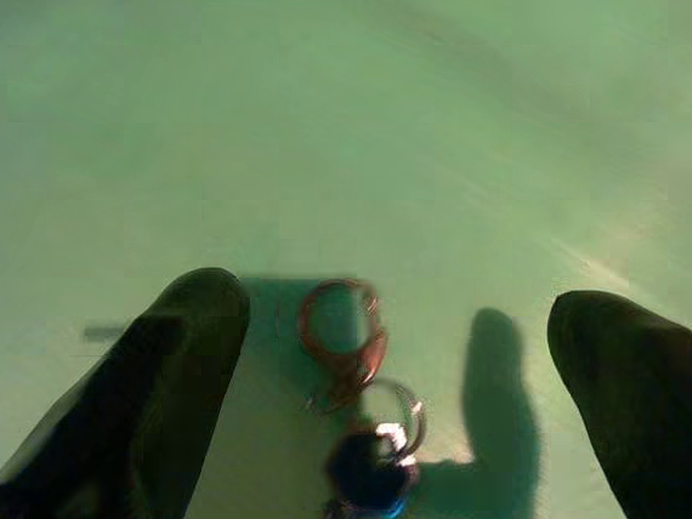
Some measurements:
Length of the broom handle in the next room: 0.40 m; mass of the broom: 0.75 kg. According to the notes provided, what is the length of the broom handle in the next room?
The length of the broom handle is given as 0.40 m.
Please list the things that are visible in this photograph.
Two dark gripper fingers, a coppery clasp, a thin metal ring, a dark shiny item and a pale greenish surface with shadows are visible.
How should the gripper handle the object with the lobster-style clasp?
It should close its fingers gently around the clasp and lift slowly so that the attached parts do not slip.
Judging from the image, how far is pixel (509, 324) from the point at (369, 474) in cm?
About 5.4 centimetres
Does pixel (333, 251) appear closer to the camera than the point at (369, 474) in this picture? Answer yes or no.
No
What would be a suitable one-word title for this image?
Keychain
